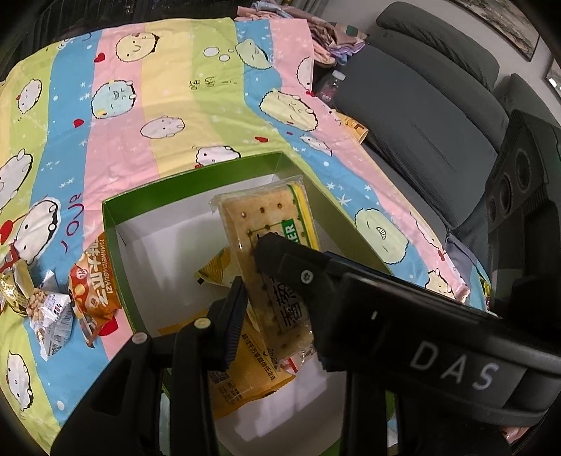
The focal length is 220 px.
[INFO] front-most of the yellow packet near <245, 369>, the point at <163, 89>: The yellow packet near <245, 369>
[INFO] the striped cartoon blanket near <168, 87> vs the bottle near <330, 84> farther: The bottle
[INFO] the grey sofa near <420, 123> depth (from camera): 47.6 cm
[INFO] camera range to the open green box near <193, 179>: 18.8 cm
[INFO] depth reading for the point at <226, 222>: 10.5 cm
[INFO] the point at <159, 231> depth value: 20.6 cm
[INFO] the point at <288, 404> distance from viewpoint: 14.5 cm
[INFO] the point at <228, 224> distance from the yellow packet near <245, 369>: 11.0 cm
